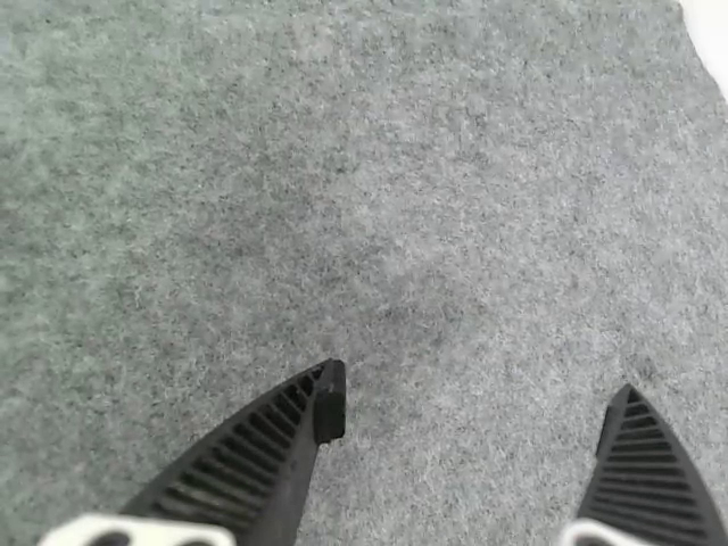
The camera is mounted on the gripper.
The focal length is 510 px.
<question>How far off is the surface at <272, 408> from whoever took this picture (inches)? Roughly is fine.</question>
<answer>Roughly 4 inches.</answer>
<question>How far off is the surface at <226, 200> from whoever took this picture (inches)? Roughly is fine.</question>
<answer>Roughly 7 inches.</answer>
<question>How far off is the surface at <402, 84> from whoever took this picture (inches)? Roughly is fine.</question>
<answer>Roughly 9 inches.</answer>
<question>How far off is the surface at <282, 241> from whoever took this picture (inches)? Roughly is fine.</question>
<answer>Roughly 7 inches.</answer>
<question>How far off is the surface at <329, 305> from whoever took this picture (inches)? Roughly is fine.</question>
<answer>Roughly 7 inches.</answer>
